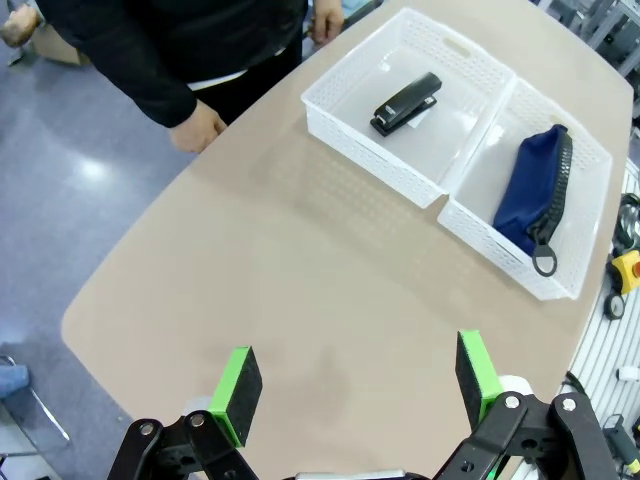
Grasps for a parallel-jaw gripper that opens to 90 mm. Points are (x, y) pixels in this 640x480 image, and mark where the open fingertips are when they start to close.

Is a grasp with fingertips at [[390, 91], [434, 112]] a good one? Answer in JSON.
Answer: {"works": true}

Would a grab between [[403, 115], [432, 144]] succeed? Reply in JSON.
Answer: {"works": false, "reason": "finger_hits_object"}

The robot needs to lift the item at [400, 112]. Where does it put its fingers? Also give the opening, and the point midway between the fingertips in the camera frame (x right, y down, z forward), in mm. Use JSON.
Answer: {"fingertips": [[385, 96], [431, 112]], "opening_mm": 72, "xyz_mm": [131, -210, 502]}

